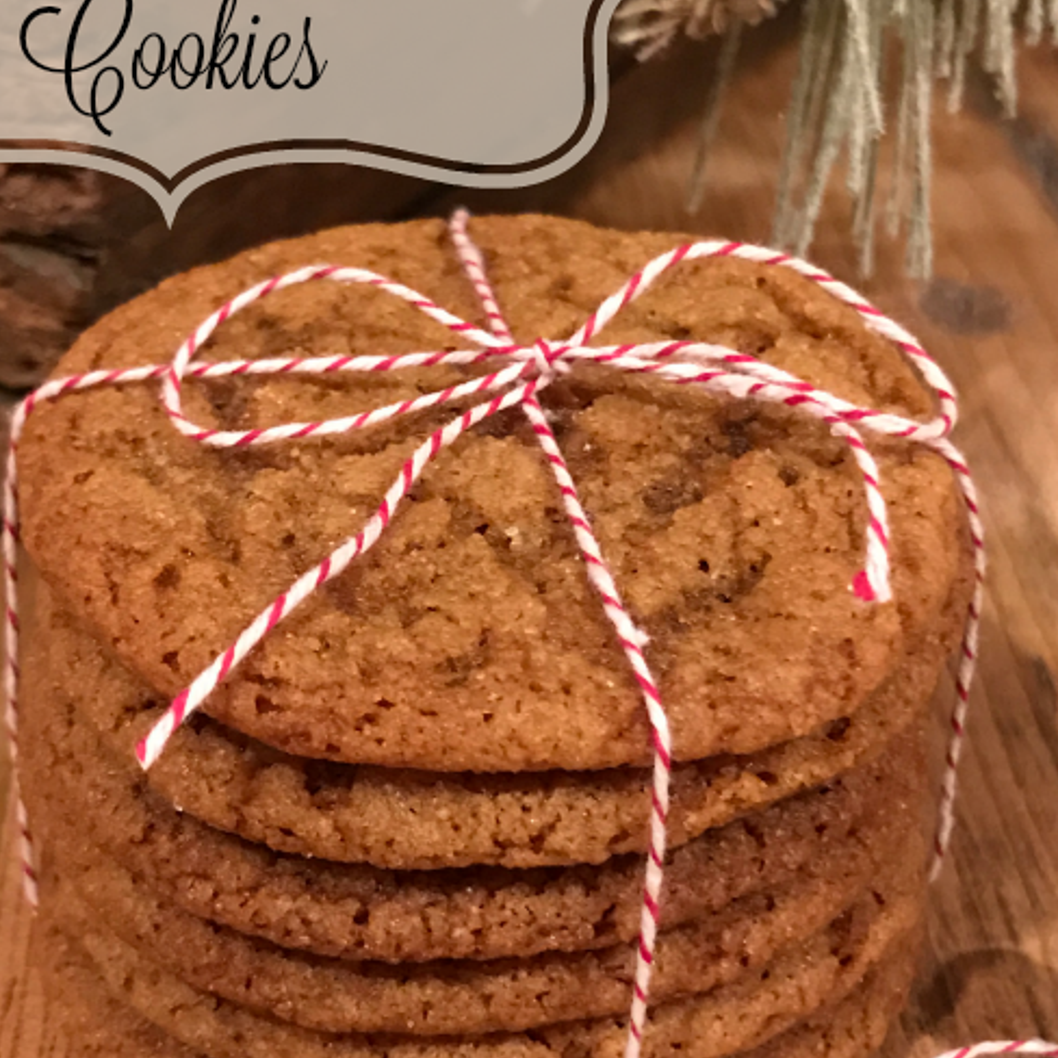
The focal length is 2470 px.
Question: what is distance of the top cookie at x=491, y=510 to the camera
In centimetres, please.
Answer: 19.5 centimetres.

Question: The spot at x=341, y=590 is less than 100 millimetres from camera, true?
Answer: No.

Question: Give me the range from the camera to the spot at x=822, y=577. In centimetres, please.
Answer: 19.1 centimetres.

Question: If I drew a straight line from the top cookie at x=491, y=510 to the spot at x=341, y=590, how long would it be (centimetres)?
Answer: 1.4 centimetres.

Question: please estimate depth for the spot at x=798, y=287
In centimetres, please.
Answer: 21.8 centimetres.

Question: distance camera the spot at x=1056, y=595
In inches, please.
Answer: 10.4 inches.

